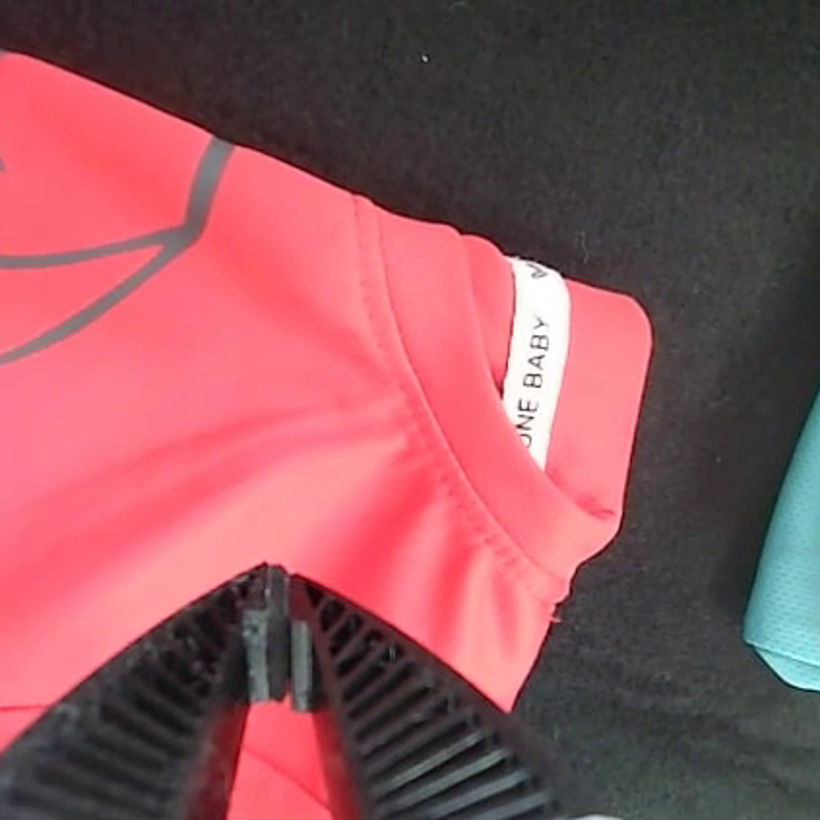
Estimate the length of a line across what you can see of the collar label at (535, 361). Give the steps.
Real span ≈ 3.7 cm
Opposite edges: (530, 453), (541, 264)
Span in pixels = √((541 - 530)² + (453 - 264)²) = 189 px
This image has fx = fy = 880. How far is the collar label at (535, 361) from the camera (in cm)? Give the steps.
Depth = focal length · real span / span in pixels = 880 · 3.7 / 189 = 17.2 cm
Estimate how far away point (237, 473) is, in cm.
16.7
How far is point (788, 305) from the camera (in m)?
0.189
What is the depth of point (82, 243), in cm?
16.6
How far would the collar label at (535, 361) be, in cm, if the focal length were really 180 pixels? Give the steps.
Depth = focal length · real span / span in pixels = 180 · 3.7 / 189 = 3.5 cm
